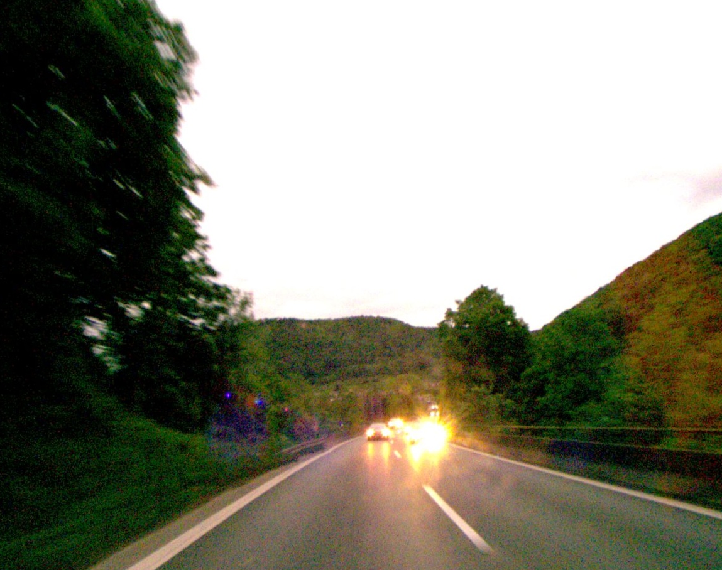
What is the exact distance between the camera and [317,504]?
1067cm

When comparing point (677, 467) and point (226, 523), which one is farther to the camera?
point (677, 467)

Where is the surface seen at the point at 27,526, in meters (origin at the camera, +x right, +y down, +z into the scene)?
(-5.02, 3.53, 7.96)

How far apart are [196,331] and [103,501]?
2898 centimetres

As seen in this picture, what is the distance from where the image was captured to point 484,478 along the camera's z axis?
14.3m

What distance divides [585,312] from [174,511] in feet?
144

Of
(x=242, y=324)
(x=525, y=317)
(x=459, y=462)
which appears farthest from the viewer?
(x=525, y=317)

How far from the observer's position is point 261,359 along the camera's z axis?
127ft

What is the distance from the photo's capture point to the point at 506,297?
71945 mm

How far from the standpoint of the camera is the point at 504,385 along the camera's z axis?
64674 mm

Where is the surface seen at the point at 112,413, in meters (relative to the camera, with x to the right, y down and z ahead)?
(-8.03, 4.05, 17.98)

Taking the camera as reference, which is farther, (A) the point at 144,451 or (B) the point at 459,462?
(B) the point at 459,462

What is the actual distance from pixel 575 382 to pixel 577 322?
491cm

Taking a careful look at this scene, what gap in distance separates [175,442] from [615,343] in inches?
1558

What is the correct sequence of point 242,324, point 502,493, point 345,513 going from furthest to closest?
point 242,324
point 502,493
point 345,513

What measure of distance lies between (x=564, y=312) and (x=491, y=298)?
20257 millimetres

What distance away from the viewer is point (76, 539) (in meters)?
7.11

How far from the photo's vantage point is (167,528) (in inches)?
330

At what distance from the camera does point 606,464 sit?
12734 millimetres

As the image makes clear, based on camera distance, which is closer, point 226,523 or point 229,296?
point 226,523

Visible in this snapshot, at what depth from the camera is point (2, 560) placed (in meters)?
5.94

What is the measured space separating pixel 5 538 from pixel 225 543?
3714 mm

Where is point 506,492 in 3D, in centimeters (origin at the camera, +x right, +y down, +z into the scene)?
(313, 433, 1158)
